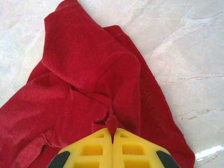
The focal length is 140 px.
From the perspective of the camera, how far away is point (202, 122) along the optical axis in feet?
0.60

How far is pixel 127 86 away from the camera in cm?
19.2

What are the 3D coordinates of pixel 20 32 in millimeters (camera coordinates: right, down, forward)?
(-205, -118, 310)

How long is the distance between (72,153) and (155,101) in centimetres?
15.6

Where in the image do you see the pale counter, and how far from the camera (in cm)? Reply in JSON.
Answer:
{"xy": [182, 52], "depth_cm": 19.7}

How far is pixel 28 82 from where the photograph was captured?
25.1 centimetres

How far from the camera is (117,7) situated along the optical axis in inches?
9.18

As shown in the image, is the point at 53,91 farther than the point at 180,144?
Yes

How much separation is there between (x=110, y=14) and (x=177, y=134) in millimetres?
217

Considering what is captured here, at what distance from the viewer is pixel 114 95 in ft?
0.66

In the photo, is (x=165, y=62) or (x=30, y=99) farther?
(x=30, y=99)

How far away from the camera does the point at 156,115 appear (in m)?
0.19

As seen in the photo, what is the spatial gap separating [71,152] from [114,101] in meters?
0.14

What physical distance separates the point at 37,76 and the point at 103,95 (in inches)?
5.34

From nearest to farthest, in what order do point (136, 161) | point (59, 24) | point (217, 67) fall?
point (136, 161)
point (217, 67)
point (59, 24)

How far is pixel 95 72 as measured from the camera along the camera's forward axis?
204 millimetres

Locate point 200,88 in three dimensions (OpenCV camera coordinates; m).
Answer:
(0.123, 0.005, 0.187)

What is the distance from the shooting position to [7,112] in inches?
10.18
